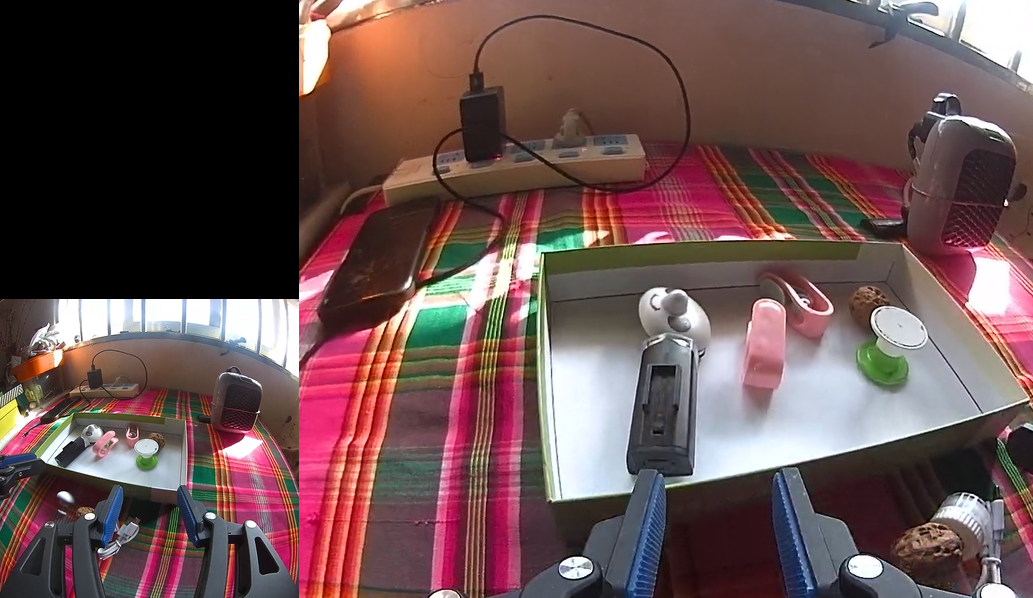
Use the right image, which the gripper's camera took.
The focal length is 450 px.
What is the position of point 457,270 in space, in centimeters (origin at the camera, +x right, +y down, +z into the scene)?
(-14.5, -2.4, 28.5)

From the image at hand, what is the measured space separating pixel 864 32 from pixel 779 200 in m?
0.277

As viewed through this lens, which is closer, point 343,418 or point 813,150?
point 343,418

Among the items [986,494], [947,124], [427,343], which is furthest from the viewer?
[947,124]

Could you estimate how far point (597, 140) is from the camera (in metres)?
0.433

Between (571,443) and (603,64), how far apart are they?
42.2 centimetres

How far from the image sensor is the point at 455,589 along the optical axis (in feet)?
0.425

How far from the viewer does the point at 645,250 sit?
0.820 ft

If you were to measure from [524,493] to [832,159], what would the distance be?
0.535m

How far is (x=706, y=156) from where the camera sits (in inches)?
19.17

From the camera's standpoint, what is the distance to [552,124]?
18.87 inches

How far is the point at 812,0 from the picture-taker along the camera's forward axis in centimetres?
41.8

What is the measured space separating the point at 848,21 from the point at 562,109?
35.3 cm

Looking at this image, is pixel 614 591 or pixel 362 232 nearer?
pixel 614 591

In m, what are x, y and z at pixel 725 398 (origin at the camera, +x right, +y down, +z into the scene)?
(0.029, 0.048, 0.210)

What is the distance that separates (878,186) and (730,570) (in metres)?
0.475

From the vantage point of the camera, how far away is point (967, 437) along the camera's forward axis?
178 mm

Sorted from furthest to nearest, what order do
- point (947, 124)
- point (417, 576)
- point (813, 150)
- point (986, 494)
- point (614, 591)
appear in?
point (813, 150) → point (947, 124) → point (986, 494) → point (417, 576) → point (614, 591)

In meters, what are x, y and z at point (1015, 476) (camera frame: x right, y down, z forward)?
(0.192, 0.091, 0.174)

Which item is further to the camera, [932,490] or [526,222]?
[526,222]

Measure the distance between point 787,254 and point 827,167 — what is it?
301 mm

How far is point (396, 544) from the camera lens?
14.0 cm

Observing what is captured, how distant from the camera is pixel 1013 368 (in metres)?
0.245
